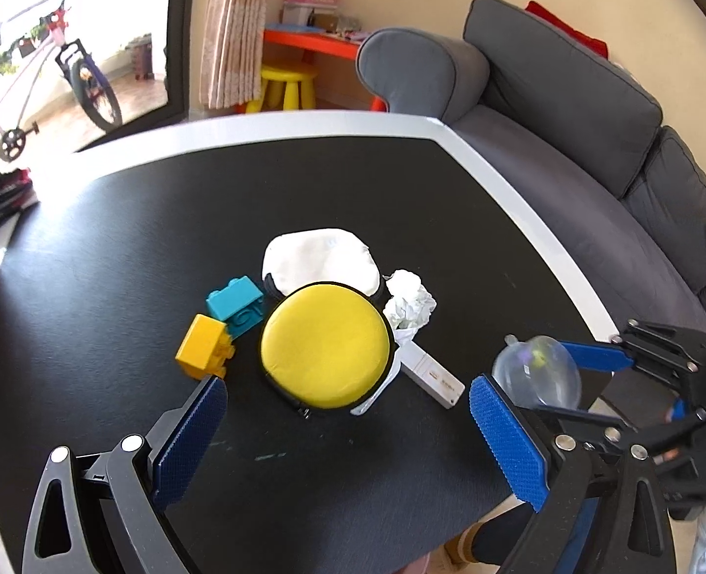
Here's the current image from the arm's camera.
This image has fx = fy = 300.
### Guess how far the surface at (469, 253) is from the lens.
The depth of the surface at (469, 253) is 11.7 inches.

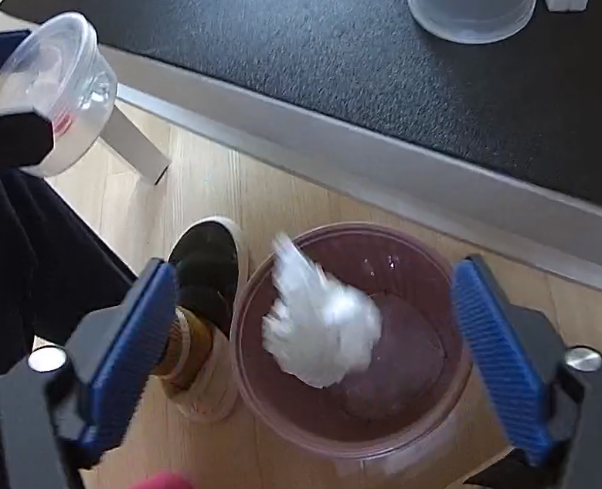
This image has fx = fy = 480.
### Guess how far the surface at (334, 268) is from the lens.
The depth of the surface at (334, 268) is 19.7 inches.

